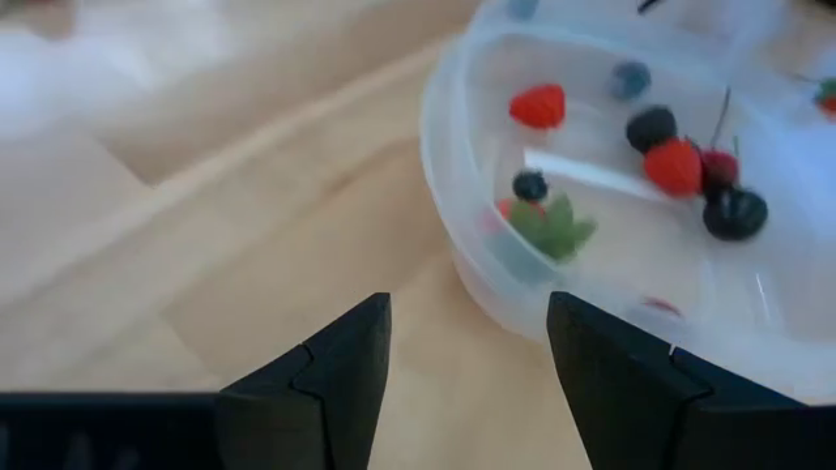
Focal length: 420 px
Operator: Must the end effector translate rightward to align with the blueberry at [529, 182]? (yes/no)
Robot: yes
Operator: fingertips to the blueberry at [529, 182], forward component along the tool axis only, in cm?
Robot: 9.6
